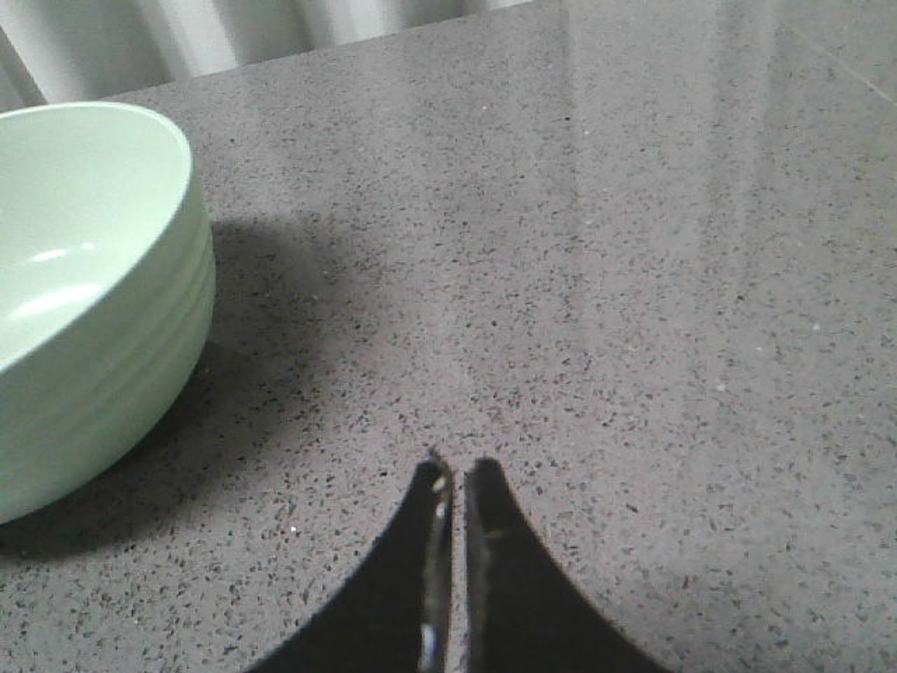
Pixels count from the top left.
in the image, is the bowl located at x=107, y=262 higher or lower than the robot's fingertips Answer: Higher.
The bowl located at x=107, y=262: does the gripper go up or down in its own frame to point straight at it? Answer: Down.
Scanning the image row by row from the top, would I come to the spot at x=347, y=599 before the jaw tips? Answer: No.
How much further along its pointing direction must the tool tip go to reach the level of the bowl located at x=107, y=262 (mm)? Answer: 228 mm.
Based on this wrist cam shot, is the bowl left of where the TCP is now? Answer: Yes.
